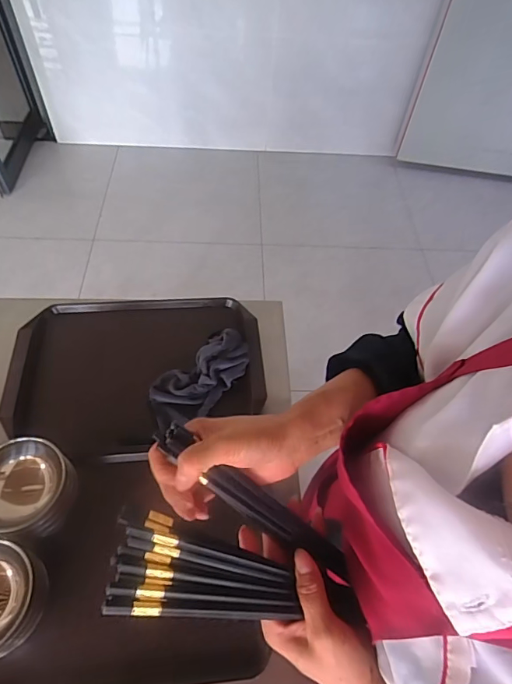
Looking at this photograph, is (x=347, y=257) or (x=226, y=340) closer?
(x=226, y=340)

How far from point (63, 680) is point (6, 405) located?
39.0 centimetres

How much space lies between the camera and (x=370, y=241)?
2303 mm

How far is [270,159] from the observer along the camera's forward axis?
2.629 m

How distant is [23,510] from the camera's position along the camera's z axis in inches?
21.38

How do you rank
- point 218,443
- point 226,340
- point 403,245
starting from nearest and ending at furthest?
point 218,443 < point 226,340 < point 403,245

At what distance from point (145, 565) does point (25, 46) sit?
2482mm

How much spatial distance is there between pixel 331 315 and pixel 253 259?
473 millimetres

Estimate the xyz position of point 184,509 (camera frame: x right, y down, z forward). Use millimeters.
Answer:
(-58, 137, 358)

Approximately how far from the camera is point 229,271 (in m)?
2.024

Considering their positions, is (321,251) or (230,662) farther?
(321,251)

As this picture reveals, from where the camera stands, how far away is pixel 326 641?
0.333 meters

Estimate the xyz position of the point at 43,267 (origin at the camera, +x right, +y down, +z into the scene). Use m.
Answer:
(-0.942, -0.330, 1.948)

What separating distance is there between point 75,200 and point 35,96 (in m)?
0.620

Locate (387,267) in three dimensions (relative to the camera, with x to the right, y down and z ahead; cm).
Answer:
(65.2, -36.9, 217.9)

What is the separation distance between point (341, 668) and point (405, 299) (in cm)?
185.8

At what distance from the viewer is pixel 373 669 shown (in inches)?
13.39

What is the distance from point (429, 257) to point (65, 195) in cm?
183.8

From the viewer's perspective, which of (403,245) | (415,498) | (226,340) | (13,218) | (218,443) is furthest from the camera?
(403,245)

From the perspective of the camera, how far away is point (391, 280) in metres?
2.108

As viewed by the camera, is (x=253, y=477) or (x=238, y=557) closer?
(x=238, y=557)

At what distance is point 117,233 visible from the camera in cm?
202.0

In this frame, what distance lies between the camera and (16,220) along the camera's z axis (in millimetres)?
2010
